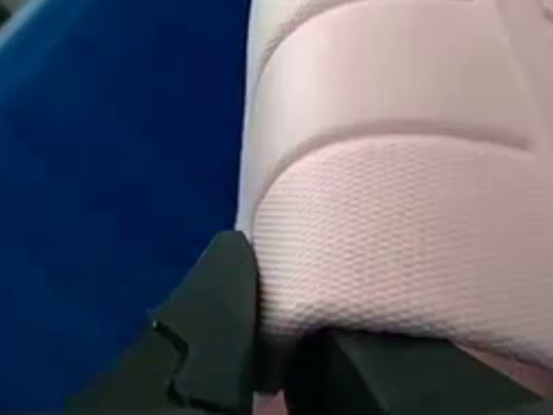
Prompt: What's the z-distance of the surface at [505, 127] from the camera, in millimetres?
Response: The camera is 95mm from the surface at [505, 127].

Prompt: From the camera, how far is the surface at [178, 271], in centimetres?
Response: The camera is 31.4cm from the surface at [178, 271].

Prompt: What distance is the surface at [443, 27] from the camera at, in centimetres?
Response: About 10.4cm from the camera.

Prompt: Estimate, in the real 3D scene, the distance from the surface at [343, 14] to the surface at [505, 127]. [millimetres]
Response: approx 30mm

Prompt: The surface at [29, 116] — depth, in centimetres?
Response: That's 25.4cm.

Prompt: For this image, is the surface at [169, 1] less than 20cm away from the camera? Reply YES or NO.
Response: NO.

